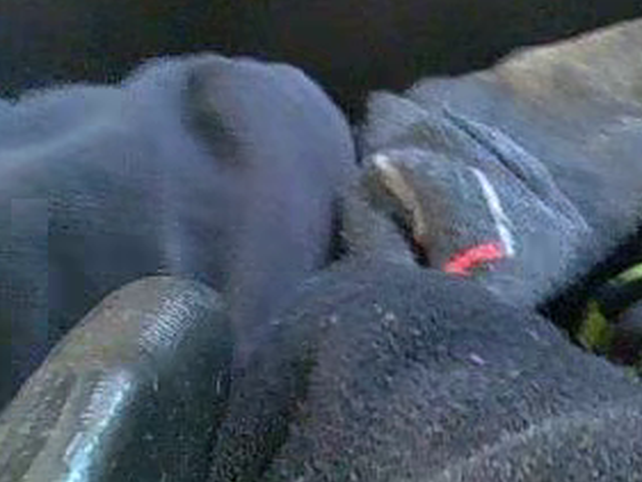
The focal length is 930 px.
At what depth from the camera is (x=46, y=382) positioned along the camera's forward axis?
7.7 centimetres

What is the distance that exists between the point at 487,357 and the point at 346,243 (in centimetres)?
8.7

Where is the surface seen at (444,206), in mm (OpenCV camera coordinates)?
(23, -6, 172)

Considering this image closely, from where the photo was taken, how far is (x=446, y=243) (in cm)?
16.8

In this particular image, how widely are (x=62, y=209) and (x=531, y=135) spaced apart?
0.134 m

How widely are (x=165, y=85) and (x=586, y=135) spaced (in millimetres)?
110

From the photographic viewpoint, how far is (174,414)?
80 mm

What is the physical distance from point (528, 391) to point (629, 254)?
0.432ft

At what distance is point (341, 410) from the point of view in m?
0.092

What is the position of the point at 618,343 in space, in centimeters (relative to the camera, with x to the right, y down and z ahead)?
(6.3, 2.2, 19.0)

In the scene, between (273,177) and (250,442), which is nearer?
(250,442)

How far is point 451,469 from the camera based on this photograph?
84mm

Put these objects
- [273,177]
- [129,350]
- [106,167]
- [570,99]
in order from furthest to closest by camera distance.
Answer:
[570,99] > [273,177] > [106,167] > [129,350]

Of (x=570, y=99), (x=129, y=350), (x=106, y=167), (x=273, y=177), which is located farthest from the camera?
(x=570, y=99)

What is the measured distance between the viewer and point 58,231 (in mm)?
126

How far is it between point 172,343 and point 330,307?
0.024 metres

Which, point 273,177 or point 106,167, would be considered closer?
point 106,167

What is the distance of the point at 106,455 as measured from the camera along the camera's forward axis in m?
0.070

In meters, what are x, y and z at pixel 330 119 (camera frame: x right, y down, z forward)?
(0.002, -0.025, 0.194)

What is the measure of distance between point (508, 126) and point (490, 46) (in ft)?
0.111

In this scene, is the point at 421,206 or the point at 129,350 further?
the point at 421,206

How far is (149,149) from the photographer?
0.492 ft

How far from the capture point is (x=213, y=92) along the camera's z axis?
0.564 ft
